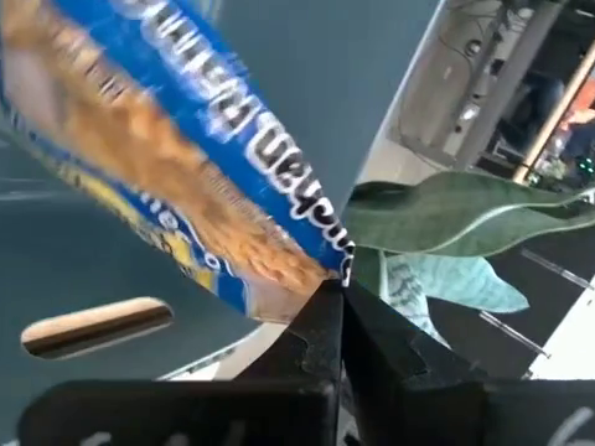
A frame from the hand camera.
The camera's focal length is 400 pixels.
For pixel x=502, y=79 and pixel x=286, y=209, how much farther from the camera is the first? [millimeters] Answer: 1922 millimetres
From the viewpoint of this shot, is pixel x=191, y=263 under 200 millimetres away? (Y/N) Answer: Y
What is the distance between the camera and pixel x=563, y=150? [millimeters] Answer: 1923 millimetres
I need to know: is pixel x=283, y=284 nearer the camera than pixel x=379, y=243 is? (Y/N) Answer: Y
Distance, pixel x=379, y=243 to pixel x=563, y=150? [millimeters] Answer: 2167 millimetres
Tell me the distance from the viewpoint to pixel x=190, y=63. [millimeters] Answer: 86 millimetres
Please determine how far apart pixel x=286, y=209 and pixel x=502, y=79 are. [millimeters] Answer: 2309 millimetres
